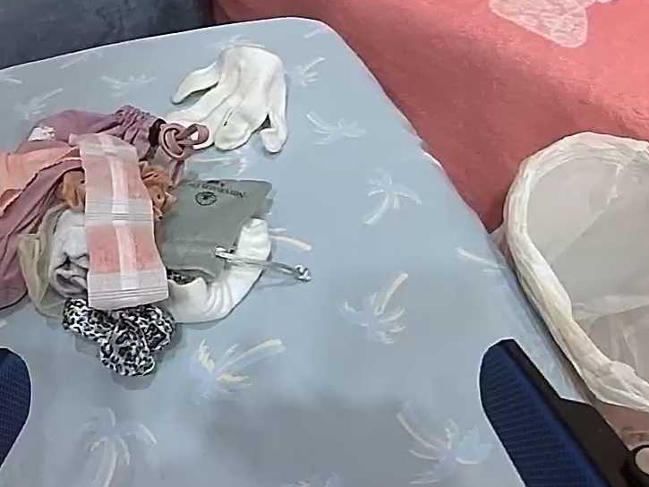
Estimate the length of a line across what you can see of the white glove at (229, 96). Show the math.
True size ~ 9.5 cm
Edge pixels: (176, 94), (287, 99)
Size in pixels = sqrt((287 - 176)**2 + (99 - 94)**2) = 111 px
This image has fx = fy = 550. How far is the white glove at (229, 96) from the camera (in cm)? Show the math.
Depth = focal length * true size / size in pixels = 550 * 9.5 / 111 = 47.1 cm
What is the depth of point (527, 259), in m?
0.301
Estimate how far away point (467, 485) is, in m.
0.228
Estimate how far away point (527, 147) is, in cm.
47.2
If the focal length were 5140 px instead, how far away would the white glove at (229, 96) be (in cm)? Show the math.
Depth = focal length * true size / size in pixels = 5140 * 9.5 / 111 = 439.9 cm
